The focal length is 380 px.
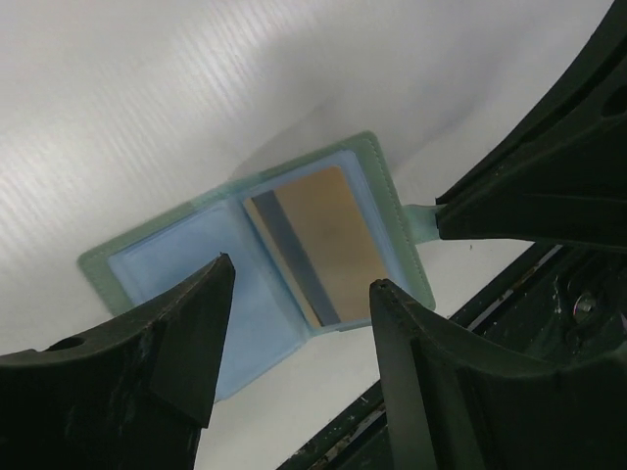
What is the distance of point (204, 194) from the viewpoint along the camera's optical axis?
0.643ft

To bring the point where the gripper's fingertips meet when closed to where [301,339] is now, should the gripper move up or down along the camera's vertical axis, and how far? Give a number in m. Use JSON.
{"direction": "down", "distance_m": 0.040}

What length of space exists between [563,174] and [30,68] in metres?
0.216

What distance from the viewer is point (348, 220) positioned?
186 millimetres

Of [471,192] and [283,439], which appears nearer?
[471,192]

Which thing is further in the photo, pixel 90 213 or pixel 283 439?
pixel 283 439

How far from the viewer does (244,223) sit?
0.199 meters

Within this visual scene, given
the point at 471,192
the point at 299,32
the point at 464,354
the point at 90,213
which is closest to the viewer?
the point at 464,354

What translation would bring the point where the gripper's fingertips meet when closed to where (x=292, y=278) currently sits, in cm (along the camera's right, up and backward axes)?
(-0.6, -0.2, -5.9)

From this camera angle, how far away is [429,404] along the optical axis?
3.12 inches

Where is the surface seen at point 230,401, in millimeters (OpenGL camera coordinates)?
(-49, -94, -221)

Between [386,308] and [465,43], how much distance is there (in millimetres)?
206

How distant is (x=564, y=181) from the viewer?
137mm

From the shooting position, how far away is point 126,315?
0.102m

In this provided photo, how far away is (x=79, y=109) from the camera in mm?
169

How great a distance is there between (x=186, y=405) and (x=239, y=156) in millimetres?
132

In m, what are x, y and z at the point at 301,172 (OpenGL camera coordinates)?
(-0.007, 0.032, -0.181)

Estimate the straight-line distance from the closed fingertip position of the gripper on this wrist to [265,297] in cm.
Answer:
6.4

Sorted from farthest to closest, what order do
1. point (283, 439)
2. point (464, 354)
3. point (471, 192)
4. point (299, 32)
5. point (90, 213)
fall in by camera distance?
point (283, 439)
point (299, 32)
point (90, 213)
point (471, 192)
point (464, 354)

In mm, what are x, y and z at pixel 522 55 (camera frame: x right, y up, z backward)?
(145, 129, -265)

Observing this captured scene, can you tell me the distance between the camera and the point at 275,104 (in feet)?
0.666

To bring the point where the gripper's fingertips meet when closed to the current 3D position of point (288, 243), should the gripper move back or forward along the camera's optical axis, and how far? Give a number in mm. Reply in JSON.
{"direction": "forward", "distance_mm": 50}

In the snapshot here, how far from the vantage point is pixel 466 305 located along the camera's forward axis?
11.19 inches

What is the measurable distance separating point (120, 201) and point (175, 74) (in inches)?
2.59

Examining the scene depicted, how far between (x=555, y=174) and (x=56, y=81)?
0.673 feet

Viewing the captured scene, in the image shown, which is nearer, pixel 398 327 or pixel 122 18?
pixel 398 327

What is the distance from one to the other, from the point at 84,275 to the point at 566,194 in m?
0.208
